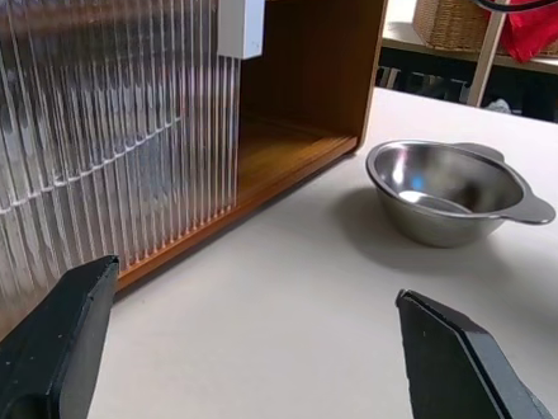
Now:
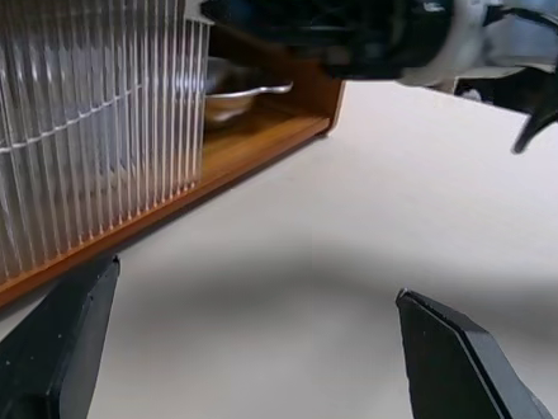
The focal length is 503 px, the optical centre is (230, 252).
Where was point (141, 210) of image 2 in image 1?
[182, 233]
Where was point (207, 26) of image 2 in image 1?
[238, 60]
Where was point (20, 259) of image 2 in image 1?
hidden
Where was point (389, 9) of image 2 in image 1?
moved
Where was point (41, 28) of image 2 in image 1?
[92, 73]
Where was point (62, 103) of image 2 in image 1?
[111, 138]
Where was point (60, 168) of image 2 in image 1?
[109, 197]
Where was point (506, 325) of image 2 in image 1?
[543, 332]
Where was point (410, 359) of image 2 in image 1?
on the gripper
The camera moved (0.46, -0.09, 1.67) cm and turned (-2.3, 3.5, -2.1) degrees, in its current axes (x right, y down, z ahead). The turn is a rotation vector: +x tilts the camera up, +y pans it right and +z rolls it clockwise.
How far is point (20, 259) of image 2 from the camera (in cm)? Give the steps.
In image 1: hidden, so can't triangulate
Depth by eye: about 25.6 cm
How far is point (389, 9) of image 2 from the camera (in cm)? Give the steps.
In image 1: it moved, so can't triangulate
Depth by eye: about 25.4 cm
